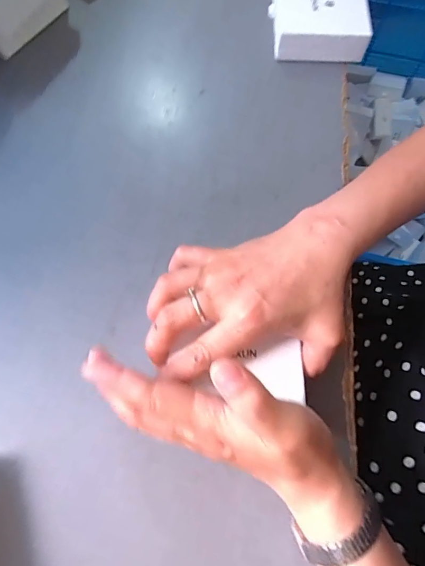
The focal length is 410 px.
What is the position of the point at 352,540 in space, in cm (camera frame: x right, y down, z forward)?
(7.9, 13.8, 24.2)

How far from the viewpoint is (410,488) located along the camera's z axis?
1.059 feet

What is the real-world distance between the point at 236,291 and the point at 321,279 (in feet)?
0.19

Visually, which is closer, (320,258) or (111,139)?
(320,258)

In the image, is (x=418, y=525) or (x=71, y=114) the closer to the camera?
(x=418, y=525)

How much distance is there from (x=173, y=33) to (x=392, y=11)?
864 mm

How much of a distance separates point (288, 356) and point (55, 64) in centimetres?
38.1

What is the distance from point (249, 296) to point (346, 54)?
299mm

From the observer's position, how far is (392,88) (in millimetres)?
1081

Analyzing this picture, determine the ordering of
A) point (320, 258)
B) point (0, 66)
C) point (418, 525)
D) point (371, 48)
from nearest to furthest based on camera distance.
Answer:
point (320, 258) < point (418, 525) < point (0, 66) < point (371, 48)

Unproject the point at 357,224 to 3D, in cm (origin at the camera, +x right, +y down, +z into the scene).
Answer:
(10.2, -4.4, 27.2)

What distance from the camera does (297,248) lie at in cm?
27.1

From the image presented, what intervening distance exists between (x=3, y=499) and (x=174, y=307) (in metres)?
0.18

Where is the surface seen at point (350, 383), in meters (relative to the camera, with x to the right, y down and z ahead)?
(0.109, 0.073, 0.321)

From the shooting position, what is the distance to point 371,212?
10.92 inches

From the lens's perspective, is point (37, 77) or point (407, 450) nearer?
point (407, 450)

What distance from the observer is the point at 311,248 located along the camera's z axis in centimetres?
26.9

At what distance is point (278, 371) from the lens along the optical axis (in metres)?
0.28

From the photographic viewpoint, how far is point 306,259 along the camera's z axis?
10.53 inches

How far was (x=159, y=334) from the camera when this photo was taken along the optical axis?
0.884 feet

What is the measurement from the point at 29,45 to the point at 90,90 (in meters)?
0.07

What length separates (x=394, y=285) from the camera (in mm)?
480

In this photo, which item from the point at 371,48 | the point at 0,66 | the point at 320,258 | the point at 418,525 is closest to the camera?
the point at 320,258
